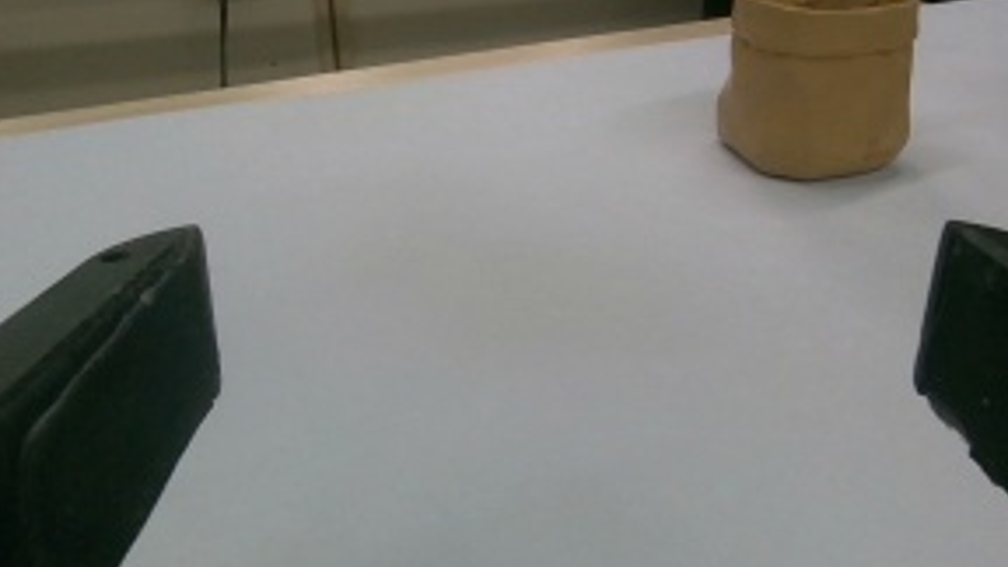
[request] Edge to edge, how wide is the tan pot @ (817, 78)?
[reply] I'd say 7.6 centimetres.
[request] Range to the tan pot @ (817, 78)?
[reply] Somewhere near 31.8 centimetres.
